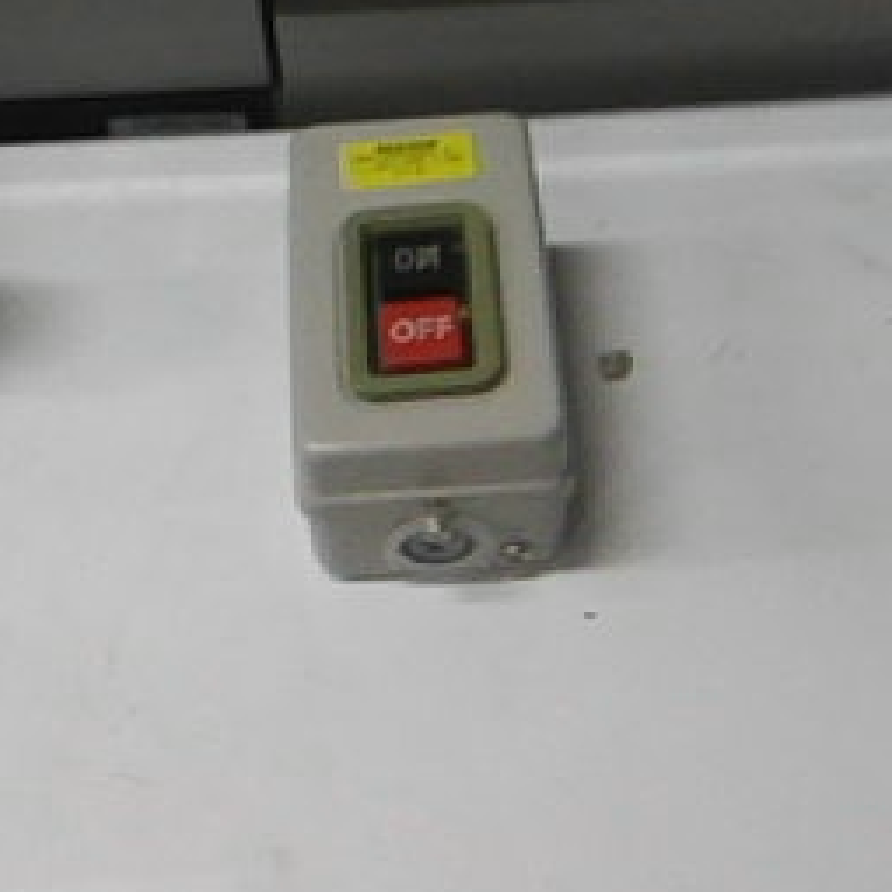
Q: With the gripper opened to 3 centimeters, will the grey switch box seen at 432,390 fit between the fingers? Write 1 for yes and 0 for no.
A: 0
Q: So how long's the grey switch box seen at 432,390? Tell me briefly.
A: Maybe 10.7 centimeters.
